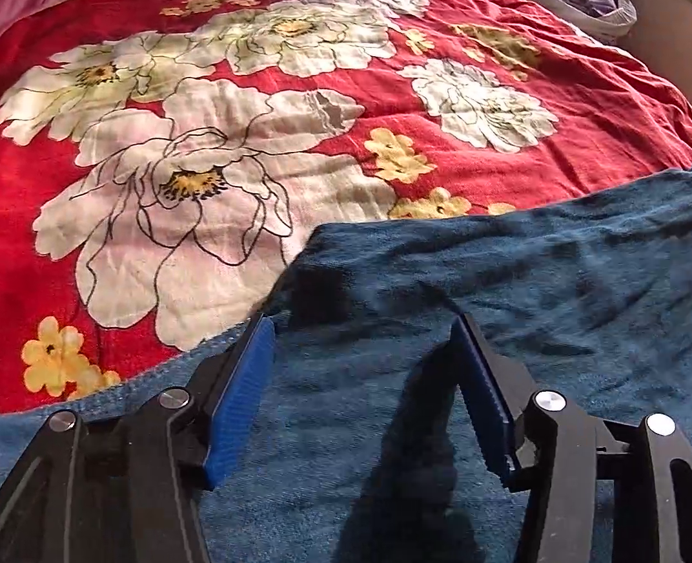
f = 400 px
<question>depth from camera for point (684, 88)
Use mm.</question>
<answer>Approx. 969 millimetres.</answer>
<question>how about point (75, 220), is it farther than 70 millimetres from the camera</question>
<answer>Yes.</answer>
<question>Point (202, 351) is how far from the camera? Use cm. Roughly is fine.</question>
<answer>Approx. 12 centimetres.</answer>
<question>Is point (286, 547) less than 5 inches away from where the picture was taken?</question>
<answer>Yes.</answer>
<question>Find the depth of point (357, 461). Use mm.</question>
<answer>Approx. 102 millimetres.</answer>
